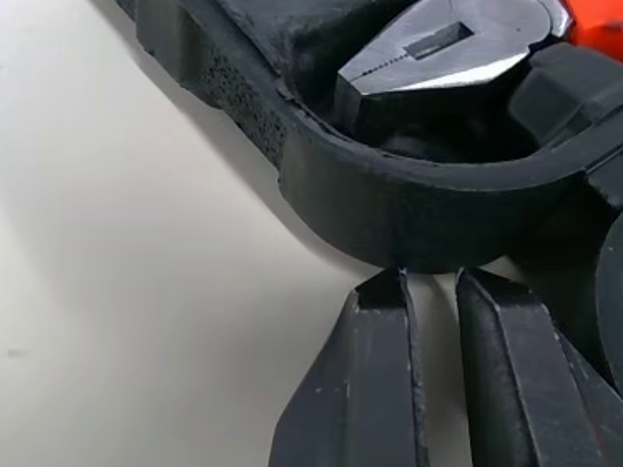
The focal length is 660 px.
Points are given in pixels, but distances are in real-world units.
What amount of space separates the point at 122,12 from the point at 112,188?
0.046 meters

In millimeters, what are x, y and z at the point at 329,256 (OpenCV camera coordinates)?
(3, 4, 108)

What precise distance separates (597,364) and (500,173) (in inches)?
1.09

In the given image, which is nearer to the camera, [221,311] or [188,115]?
[221,311]

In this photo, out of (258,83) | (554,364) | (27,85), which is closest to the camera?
(554,364)

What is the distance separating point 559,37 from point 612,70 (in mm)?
11

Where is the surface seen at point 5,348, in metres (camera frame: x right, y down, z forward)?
(-0.041, 0.016, 0.093)

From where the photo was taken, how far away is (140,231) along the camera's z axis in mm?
106

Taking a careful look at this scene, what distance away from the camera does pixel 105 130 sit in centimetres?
11.8

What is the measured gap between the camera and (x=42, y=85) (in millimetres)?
122

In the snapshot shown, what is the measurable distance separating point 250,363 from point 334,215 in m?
0.024

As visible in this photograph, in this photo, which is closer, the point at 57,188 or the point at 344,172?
the point at 344,172

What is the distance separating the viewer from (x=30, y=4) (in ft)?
0.443

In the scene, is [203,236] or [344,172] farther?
[203,236]

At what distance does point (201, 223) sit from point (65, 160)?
2.5 centimetres

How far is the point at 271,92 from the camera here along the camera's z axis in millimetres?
93

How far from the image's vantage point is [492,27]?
4.12 inches

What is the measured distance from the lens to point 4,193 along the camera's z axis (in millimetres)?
108

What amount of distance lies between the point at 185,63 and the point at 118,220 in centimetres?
2.8

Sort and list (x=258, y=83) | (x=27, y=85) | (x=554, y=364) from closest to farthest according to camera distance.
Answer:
(x=554, y=364) → (x=258, y=83) → (x=27, y=85)

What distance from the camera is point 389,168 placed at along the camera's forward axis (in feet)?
0.277

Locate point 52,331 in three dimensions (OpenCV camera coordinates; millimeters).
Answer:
(-36, 14, 95)

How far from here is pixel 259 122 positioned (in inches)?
3.96
